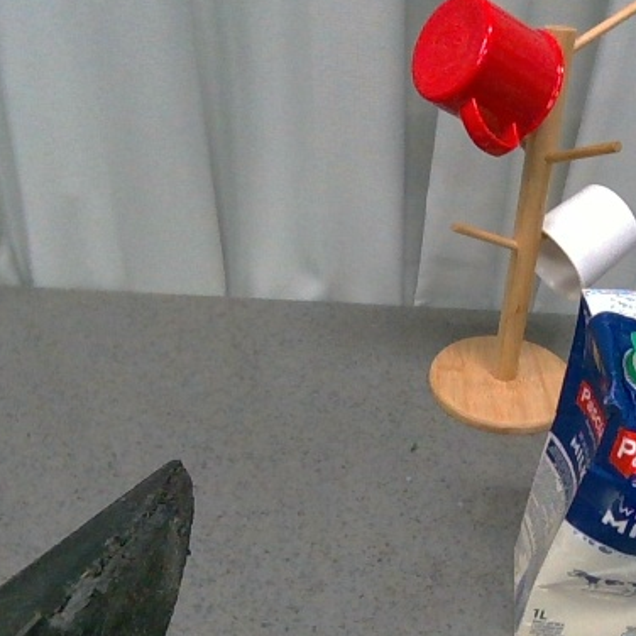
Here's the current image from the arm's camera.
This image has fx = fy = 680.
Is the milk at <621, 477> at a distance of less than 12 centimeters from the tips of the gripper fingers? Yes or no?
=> No.
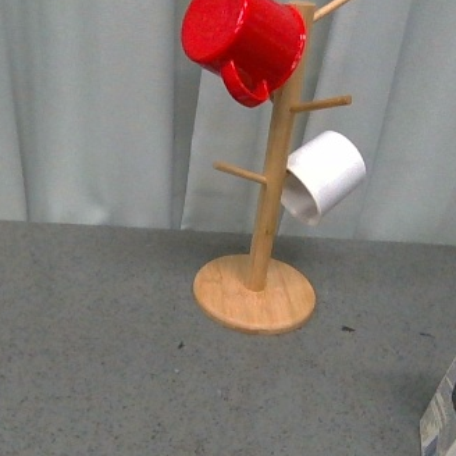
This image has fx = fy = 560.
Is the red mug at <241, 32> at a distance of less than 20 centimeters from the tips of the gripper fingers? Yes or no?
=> No.
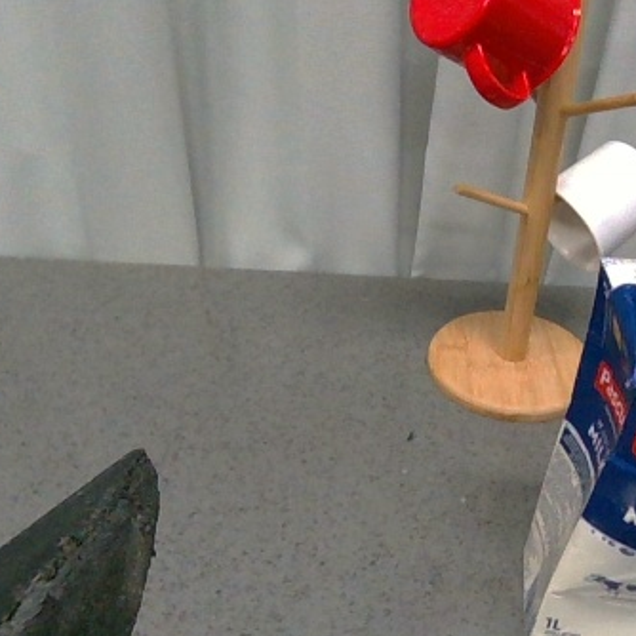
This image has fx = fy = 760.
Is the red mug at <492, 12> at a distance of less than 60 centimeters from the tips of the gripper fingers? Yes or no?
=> Yes.
